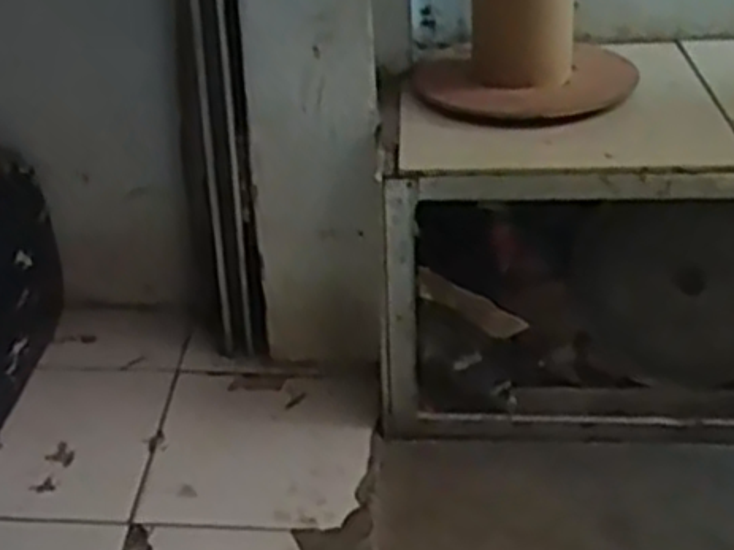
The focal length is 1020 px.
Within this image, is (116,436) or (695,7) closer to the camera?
(116,436)

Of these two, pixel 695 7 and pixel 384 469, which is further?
pixel 695 7

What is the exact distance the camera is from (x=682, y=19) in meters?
1.48

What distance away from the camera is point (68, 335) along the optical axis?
4.959 ft

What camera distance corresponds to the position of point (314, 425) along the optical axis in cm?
137.4

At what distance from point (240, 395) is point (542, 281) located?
443mm

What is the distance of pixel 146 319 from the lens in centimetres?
155.9

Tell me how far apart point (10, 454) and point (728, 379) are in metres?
0.94

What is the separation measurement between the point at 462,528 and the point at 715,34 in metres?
0.79

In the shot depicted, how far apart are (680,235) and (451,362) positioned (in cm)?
33.0

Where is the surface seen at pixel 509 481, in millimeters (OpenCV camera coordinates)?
(175, 254, 1298)

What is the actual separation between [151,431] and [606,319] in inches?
24.34

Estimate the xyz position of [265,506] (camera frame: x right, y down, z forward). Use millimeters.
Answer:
(-123, 278, 1241)

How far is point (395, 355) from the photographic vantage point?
132.6 cm

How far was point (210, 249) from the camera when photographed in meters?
1.47

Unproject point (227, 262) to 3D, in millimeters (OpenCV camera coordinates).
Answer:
(-198, -18, 1443)

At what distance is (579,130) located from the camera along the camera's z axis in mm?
1243

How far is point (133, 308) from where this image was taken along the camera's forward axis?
5.164ft

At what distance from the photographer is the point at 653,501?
1.25 meters

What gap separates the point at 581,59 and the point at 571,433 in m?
0.49

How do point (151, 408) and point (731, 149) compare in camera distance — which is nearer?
point (731, 149)
